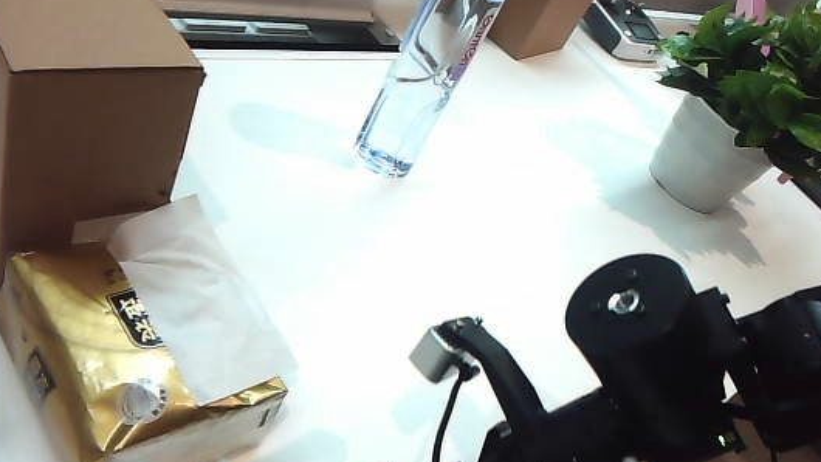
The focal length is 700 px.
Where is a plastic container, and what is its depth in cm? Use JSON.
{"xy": [462, 2], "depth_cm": 57.8}
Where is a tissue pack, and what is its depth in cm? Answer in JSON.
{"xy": [124, 422], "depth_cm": 34.1}
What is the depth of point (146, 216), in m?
0.42
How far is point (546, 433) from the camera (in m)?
0.36
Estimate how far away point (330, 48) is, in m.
0.82
